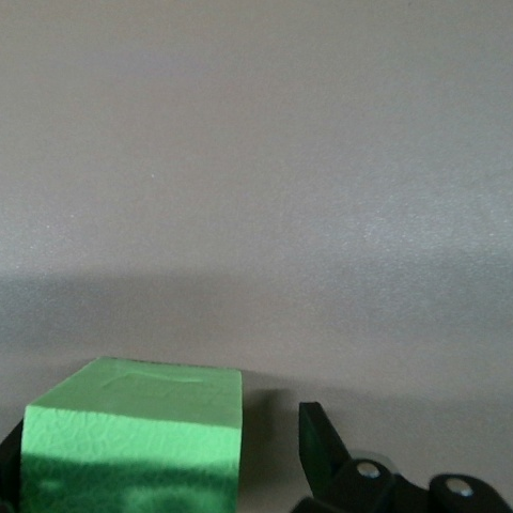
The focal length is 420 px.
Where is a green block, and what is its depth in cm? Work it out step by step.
Location: (130, 437)
Endpoints: (22, 435), (239, 435)
Size in pixels = 239 − 22 = 217 px
True size ≈ 5.9 cm
Distance = focal length × true size ÷ size in pixels = 420 × 5.9 ÷ 217 = 11.4 cm
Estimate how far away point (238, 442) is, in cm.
10.7
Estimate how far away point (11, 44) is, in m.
0.182
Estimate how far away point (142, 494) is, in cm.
11.0
